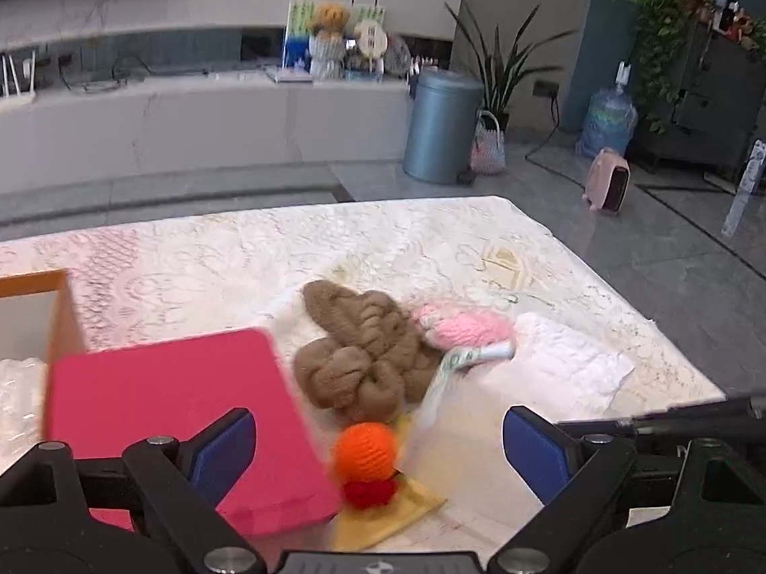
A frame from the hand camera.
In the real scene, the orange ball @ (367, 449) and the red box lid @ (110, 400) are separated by 16 cm, point to point.
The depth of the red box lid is 21 cm.
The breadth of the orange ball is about 4 cm.
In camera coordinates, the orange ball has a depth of 30 cm.
